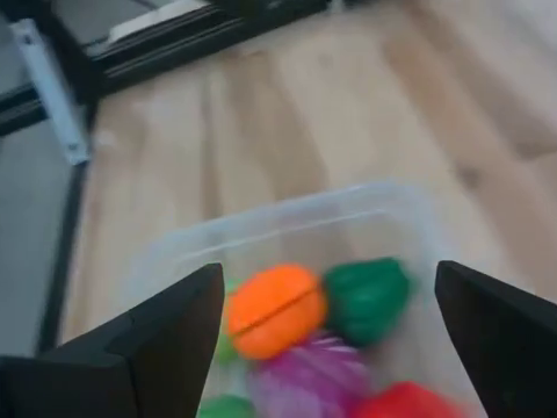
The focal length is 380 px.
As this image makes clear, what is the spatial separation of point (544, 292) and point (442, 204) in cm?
8.0

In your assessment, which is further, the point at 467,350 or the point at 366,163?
the point at 366,163

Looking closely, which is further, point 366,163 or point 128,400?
point 366,163

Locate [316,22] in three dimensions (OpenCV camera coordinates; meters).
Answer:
(0.044, -0.214, 0.431)

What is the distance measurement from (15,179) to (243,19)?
31.7 cm

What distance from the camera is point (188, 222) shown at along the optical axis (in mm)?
319

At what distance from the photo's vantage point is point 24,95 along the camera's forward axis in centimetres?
49.8

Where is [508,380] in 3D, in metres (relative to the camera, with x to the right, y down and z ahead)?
(0.047, 0.035, 0.073)

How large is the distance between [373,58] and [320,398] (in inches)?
12.35

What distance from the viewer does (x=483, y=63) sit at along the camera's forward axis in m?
0.32

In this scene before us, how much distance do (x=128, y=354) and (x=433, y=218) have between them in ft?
0.76

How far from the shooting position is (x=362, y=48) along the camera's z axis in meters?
0.38

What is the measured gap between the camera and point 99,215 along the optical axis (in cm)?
35.8

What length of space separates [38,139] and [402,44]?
0.43 m

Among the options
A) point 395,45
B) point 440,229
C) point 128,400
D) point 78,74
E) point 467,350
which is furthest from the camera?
point 78,74

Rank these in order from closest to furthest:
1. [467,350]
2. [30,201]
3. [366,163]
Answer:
[467,350] < [366,163] < [30,201]

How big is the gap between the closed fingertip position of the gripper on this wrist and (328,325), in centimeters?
9.9

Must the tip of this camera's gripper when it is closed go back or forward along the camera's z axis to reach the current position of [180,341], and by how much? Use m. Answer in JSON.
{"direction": "back", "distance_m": 0.032}

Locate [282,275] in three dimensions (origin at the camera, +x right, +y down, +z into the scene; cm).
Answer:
(0.2, 3.3, 18.5)

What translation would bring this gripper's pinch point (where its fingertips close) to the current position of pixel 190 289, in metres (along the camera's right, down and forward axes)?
(-0.035, -0.001, -0.022)

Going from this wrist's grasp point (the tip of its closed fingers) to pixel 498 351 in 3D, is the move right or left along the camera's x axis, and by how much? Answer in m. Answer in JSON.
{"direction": "right", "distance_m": 0.031}

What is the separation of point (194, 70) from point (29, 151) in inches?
8.64

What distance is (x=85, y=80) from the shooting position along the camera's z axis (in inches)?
18.11

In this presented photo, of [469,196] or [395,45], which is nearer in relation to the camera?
[469,196]

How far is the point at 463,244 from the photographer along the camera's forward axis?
23.5 centimetres

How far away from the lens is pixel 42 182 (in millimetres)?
416

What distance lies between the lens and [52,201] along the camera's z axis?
39.2cm
